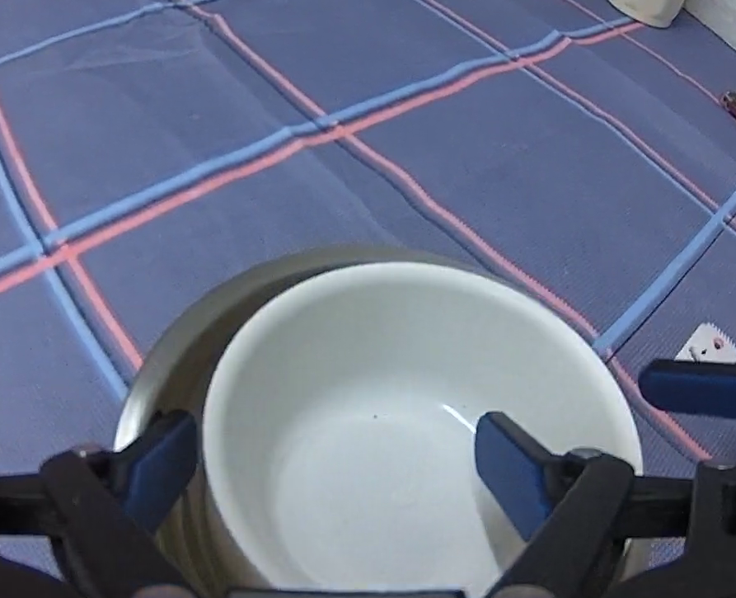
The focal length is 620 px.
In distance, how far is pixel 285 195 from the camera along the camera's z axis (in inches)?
10.37

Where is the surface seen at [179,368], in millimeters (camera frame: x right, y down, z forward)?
(-48, 18, 150)

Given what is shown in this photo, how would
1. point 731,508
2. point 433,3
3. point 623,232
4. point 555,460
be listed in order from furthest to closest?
point 433,3, point 623,232, point 555,460, point 731,508

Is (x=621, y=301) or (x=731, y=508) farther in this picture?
(x=621, y=301)

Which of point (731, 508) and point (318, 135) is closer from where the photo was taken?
point (731, 508)

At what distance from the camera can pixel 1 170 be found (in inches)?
9.67

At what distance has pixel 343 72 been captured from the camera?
13.03 inches

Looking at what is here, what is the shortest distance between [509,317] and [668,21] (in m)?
0.46

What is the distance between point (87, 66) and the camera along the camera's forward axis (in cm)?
30.2

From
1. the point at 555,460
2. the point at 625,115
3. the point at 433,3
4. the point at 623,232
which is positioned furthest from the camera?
the point at 433,3

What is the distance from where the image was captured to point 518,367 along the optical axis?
0.572ft

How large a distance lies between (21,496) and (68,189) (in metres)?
0.20

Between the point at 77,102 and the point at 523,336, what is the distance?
0.25 metres

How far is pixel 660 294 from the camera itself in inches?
10.48

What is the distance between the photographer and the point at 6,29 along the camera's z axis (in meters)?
0.32

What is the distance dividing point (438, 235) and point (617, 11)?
1.211ft

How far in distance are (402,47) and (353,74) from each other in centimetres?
5.1

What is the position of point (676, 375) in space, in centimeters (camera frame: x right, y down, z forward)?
(8.5, 2.2, 15.4)

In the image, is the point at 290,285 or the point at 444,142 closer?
the point at 290,285

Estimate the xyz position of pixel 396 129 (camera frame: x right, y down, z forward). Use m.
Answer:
(0.015, -0.086, 0.305)

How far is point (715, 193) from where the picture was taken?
32.6cm

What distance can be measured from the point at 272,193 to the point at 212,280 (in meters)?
0.06

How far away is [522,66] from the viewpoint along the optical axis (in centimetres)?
37.3
